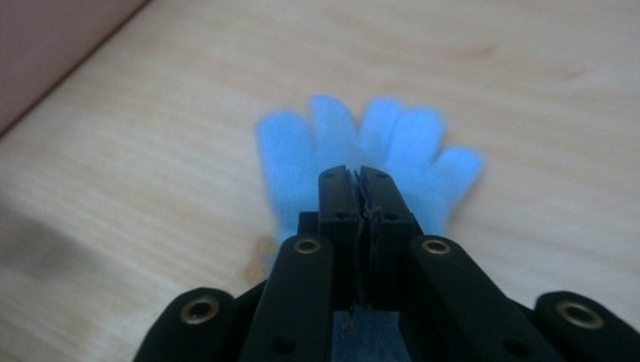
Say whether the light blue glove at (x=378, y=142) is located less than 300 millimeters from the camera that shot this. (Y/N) Y
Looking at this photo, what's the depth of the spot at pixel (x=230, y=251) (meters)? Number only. 0.132
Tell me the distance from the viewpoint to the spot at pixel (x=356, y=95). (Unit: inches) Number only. 6.5
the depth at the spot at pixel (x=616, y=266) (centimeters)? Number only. 11.9
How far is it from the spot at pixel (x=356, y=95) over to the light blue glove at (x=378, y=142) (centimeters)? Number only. 5.1
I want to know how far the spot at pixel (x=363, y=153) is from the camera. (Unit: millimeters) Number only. 117
